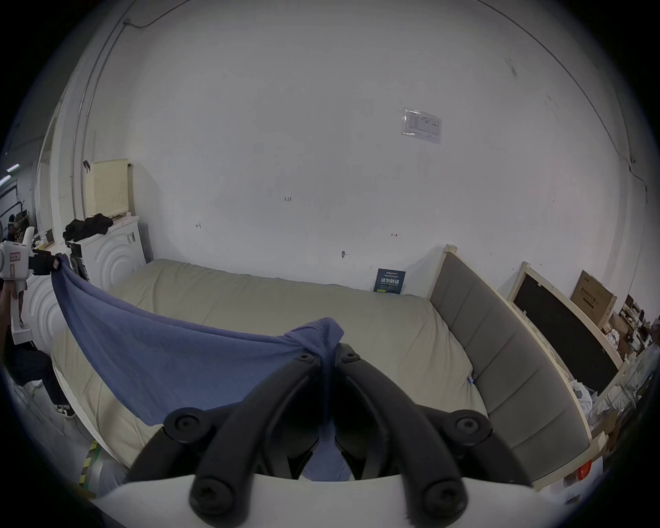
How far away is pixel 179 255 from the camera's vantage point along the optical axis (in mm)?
1205

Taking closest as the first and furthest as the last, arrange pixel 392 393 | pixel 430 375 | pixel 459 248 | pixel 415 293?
pixel 392 393, pixel 430 375, pixel 459 248, pixel 415 293

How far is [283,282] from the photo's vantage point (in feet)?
3.644

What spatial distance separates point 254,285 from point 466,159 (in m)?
1.404

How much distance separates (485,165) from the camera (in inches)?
31.84

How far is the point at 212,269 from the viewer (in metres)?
1.140

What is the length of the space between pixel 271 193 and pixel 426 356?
108.2 centimetres

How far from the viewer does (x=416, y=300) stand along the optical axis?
103.9 cm

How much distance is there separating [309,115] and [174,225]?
3.843 ft

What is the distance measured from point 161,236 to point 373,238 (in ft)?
5.207

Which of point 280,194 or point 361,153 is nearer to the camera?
point 361,153

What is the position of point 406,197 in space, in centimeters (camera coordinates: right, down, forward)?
(40.8, -36.0, 95.5)

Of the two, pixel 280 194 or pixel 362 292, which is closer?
pixel 280 194

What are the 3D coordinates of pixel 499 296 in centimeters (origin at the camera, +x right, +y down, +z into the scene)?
(63.0, 12.1, 54.0)

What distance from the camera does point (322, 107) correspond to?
79.0 centimetres

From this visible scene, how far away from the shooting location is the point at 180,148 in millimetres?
884

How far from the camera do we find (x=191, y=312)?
0.736m

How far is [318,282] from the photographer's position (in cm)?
120.1

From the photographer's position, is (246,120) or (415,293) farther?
(415,293)

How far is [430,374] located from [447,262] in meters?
0.621

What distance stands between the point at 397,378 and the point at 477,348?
1.119ft

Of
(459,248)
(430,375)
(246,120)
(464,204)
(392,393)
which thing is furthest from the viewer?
(459,248)

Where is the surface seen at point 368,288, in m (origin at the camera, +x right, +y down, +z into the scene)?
(0.239, 0.148, 1.194)
